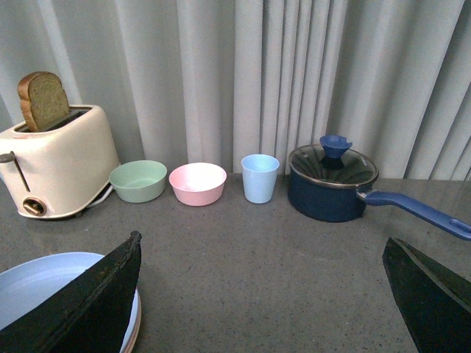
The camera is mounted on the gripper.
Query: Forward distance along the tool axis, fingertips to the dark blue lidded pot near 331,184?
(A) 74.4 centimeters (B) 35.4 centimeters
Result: B
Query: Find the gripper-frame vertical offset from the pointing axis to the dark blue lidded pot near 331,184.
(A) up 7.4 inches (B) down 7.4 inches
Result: B
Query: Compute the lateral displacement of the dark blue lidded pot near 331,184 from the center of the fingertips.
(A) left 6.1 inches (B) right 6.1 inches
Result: B
